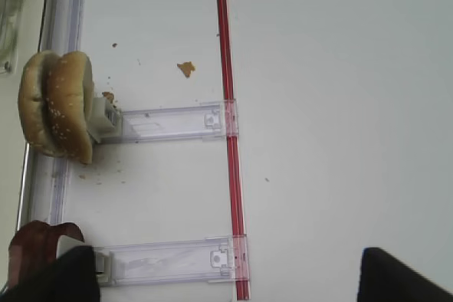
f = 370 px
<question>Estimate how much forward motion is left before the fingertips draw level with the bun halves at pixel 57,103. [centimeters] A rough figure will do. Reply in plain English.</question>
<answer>I'd say 18 cm.</answer>
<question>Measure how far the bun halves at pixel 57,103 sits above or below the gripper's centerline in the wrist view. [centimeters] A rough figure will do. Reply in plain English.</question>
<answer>Go 2 cm up.</answer>
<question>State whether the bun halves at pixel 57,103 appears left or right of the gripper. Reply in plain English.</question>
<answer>Left.</answer>
